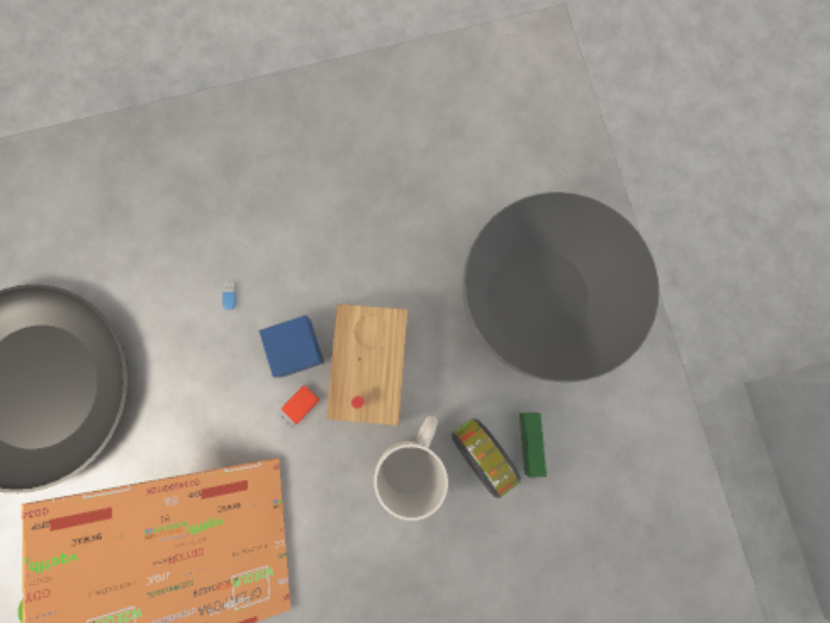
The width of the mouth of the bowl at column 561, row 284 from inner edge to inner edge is 202 millimeters.
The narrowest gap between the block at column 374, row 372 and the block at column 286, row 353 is 12 millimeters.
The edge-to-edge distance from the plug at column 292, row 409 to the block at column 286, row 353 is 17 millimeters.
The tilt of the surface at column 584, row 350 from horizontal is 53°.
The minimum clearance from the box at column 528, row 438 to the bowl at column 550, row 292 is 49 millimeters.
